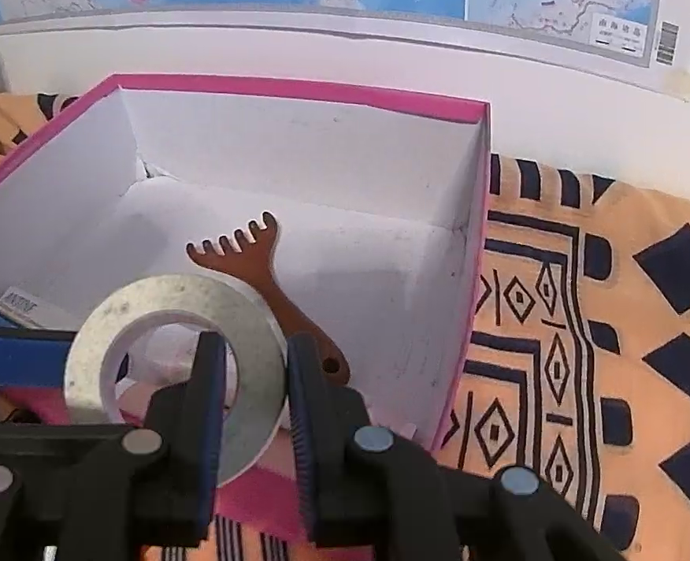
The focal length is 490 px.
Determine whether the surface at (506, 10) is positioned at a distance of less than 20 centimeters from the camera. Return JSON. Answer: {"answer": false}
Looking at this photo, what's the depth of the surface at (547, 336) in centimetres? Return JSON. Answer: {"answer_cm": 29.2}
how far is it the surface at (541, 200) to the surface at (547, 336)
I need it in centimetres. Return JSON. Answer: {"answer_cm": 9.2}
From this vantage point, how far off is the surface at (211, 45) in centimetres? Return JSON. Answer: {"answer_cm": 36.2}
